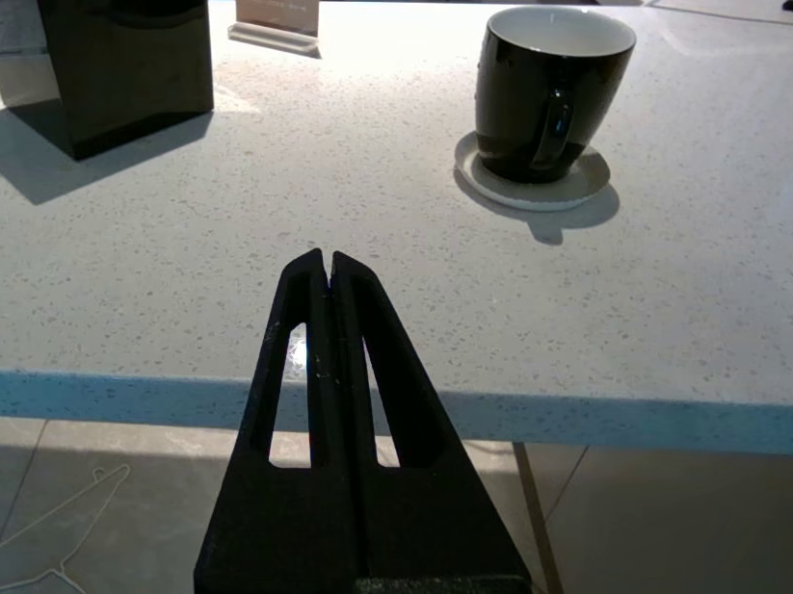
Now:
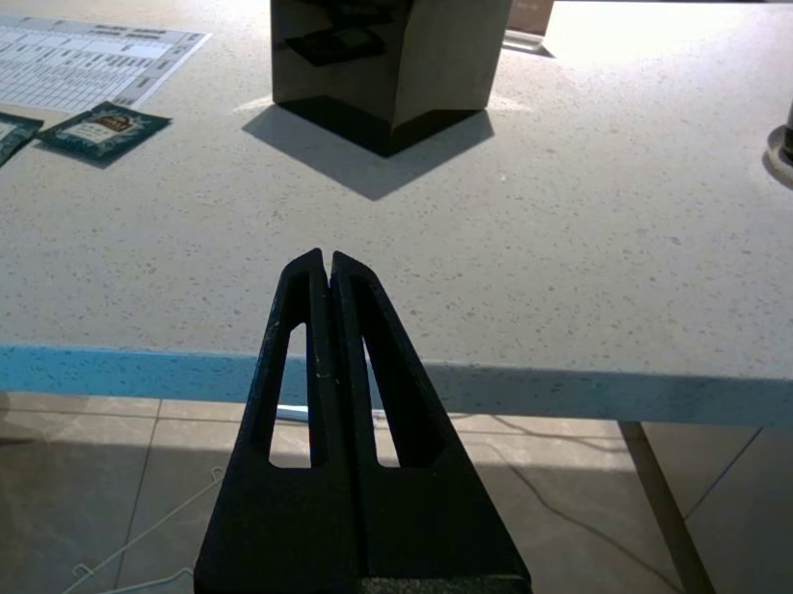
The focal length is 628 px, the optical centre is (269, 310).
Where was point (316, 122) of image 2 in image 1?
[32, 126]
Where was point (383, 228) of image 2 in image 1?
[26, 232]
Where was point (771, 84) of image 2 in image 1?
hidden
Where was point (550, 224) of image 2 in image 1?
[195, 228]
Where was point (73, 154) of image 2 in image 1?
out of view
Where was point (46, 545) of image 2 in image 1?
out of view
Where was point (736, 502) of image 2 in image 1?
[579, 504]
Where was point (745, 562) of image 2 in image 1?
[584, 564]
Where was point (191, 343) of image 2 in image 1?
out of view
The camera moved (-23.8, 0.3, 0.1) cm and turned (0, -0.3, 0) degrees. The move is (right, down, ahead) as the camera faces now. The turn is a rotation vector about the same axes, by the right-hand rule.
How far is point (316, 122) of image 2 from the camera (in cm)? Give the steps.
Same point in image 1: (32, 126)
Lens distortion: small
Corrected for the turn = (32, 126) rotated by (0, 0.3, 0) degrees = (36, 126)
Shift in x = 36 − 316 = -280 px
Pixels from centre = 36 − 269 = -233 px
Depth = (focal length × move right − pixels from centre × move ahead) / shift = (628 × (-23.8) − (-233) × 0.1) / (-280) = (-14946.4 − (-23.3)) / (-280) = -14923.1 / (-280) = 53.3 cm
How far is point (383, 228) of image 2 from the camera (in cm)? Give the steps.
Same point in image 1: (26, 232)
Lens distortion: small
Corrected for the turn = (26, 232) rotated by (0, 0.3, 0) degrees = (30, 232)
Shift in x = 30 − 383 = -353 px
Pixels from centre = 30 − 269 = -239 px
Depth = (focal length × move right − pixels from centre × move ahead) / shift = (628 × (-23.8) − (-239) × 0.1) / (-353) = (-14946.4 − (-23.9)) / (-353) = -14922.5 / (-353) = 42.3 cm
